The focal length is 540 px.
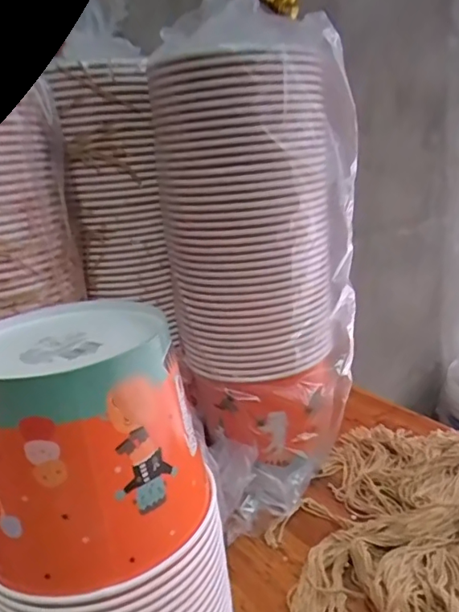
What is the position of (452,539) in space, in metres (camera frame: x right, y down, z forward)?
(0.187, 0.196, 0.436)

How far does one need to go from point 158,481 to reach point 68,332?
0.121 m

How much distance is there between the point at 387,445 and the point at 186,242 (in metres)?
0.319

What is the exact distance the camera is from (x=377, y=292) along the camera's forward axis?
1445 mm

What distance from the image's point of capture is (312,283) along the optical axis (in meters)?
0.539

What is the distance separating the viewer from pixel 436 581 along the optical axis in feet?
1.293

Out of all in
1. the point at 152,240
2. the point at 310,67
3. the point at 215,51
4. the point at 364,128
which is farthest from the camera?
the point at 364,128

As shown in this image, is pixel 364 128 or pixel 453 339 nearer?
pixel 364 128

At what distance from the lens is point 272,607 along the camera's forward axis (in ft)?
1.417

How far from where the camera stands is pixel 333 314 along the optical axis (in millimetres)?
565

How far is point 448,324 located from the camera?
4.879 feet

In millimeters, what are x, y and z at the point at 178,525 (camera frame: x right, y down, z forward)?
(-32, 138, 333)

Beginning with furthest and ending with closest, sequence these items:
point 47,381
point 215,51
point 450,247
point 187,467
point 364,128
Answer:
point 450,247 > point 364,128 > point 215,51 > point 187,467 > point 47,381

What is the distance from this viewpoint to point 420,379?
5.110 ft

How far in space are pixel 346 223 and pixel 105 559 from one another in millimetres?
379

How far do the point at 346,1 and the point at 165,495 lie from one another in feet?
3.618

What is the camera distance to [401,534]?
0.455 m

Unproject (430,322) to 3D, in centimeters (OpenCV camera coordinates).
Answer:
(55.7, 4.6, 146.8)

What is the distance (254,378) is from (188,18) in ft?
1.391

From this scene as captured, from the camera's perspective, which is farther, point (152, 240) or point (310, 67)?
point (152, 240)

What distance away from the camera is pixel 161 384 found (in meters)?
0.325

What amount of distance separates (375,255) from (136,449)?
3.819ft

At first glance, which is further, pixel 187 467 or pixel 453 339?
pixel 453 339
